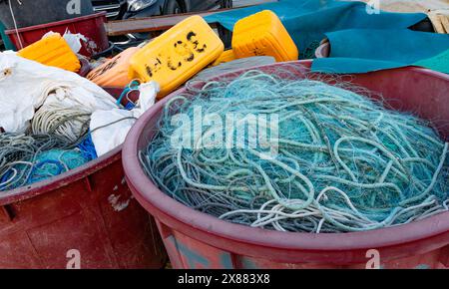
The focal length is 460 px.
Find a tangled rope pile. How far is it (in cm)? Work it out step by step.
Location: (61, 122)
Opposite edges: (32, 120), (89, 122)
Span in pixels = √((89 - 32)² + (122 - 120)²) = 57 px
Physical span ≈ 23.5 cm
Distance from the camera = focal length · physical span / span in pixels = 460 · 23.5 / 57 = 189.6 cm
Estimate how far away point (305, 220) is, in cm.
123.1
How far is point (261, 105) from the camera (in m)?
1.527
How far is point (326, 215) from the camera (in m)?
1.201
